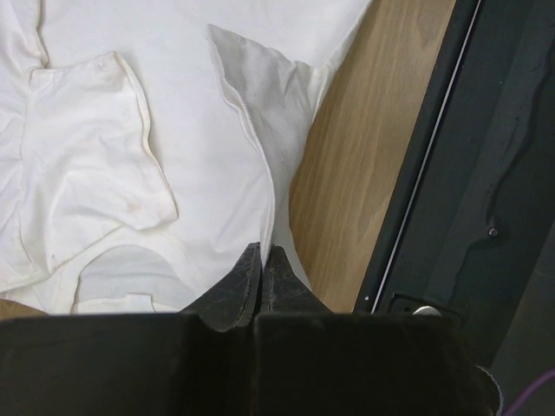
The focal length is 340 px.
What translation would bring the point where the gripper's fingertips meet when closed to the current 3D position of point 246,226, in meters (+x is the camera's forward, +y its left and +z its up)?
(0.197, 0.028, 0.002)

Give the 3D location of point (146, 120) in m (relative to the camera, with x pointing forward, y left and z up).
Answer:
(0.338, 0.134, 0.092)

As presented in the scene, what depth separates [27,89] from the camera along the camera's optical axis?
0.342 metres

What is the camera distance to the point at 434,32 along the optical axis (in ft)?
0.985

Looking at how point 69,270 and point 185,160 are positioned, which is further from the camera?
point 69,270

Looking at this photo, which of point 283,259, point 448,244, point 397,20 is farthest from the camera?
point 448,244

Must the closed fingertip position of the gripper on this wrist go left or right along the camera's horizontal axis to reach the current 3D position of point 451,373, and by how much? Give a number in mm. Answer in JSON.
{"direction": "right", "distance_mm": 21}

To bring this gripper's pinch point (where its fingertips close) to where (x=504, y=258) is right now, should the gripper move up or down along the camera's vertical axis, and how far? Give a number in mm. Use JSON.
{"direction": "down", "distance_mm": 27}

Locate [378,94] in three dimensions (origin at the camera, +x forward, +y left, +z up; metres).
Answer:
(0.315, -0.092, 0.111)

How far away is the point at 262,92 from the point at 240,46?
3.5cm

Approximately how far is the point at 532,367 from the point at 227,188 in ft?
1.150

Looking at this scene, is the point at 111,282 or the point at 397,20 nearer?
the point at 397,20

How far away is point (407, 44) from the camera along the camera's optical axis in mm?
305

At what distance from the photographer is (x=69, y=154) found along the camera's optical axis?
0.351 metres

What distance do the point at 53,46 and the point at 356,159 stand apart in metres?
0.327

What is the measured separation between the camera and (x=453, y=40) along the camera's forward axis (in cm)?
29.9

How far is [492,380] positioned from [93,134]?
47.8 centimetres

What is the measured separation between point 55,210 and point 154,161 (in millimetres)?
130

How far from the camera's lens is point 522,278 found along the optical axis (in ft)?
1.051

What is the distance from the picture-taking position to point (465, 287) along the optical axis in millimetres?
330

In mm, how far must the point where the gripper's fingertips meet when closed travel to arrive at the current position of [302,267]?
205

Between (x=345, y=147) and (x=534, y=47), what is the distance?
7.08 inches

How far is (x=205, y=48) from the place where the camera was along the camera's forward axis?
324 mm

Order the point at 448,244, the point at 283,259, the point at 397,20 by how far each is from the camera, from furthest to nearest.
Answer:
the point at 448,244 → the point at 397,20 → the point at 283,259

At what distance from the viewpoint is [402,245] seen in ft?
1.101

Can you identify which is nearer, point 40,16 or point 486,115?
point 486,115

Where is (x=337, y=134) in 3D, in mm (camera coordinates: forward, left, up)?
(325, -56, 75)
